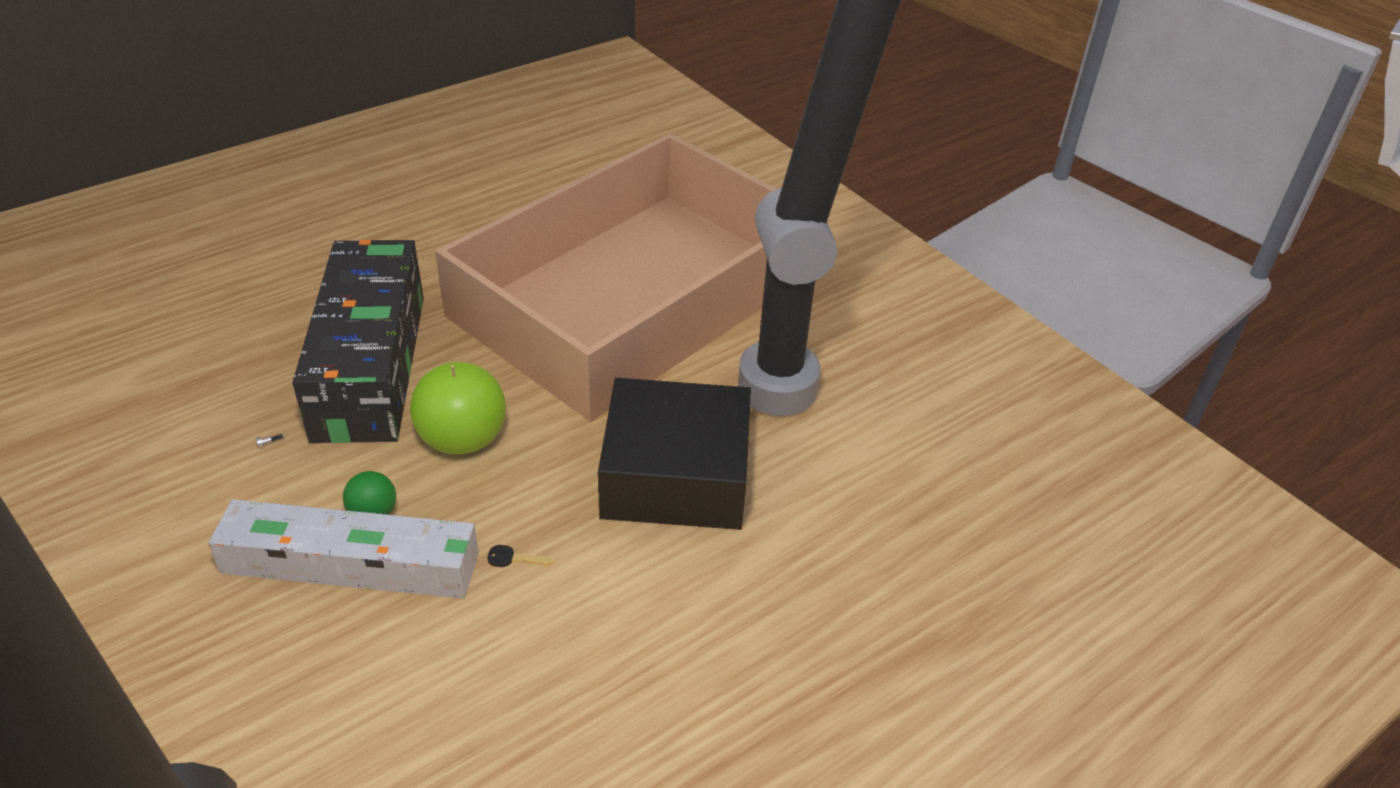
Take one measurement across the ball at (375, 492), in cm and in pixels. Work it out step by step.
Real size ~ 3.9 cm
Edge pixels: (344, 489), (396, 494)
Size in the image = sqrt((396 - 344)**2 + (494 - 489)**2) = 52 px
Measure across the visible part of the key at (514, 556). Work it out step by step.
Real size ~ 4.0 cm
Edge pixels: (487, 556), (541, 556)
Size in the image = 541 - 487 = 54 px
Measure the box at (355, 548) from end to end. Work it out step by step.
Real size ~ 18.8 cm
Edge pixels: (213, 534), (475, 561)
Size in the image = sqrt((475 - 213)**2 + (561 - 534)**2) = 263 px
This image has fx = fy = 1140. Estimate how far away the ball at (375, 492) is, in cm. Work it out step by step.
Depth = focal length * real size / size in the image = 1140 * 3.9 / 52 = 85.5 cm
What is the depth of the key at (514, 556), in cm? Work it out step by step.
Depth = focal length * real size / size in the image = 1140 * 4.0 / 54 = 84.4 cm
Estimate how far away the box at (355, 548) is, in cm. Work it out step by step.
Depth = focal length * real size / size in the image = 1140 * 18.8 / 263 = 81.5 cm
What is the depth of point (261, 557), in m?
0.82
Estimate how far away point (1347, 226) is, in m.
2.80
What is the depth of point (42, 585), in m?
0.39
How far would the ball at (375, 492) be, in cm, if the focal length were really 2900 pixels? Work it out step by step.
Depth = focal length * real size / size in the image = 2900 * 3.9 / 52 = 217.5 cm
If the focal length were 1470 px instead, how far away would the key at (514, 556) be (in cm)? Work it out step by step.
Depth = focal length * real size / size in the image = 1470 * 4.0 / 54 = 108.9 cm
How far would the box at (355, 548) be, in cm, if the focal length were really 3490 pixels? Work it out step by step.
Depth = focal length * real size / size in the image = 3490 * 18.8 / 263 = 249.5 cm
